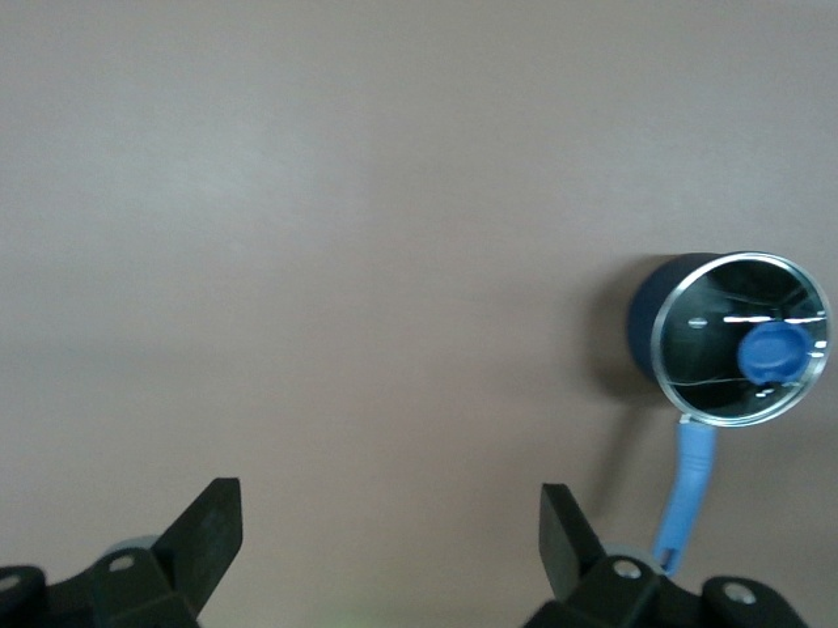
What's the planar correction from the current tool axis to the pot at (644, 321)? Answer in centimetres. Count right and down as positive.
23.4, -3.0

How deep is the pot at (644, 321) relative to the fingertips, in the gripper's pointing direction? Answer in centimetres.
35.3

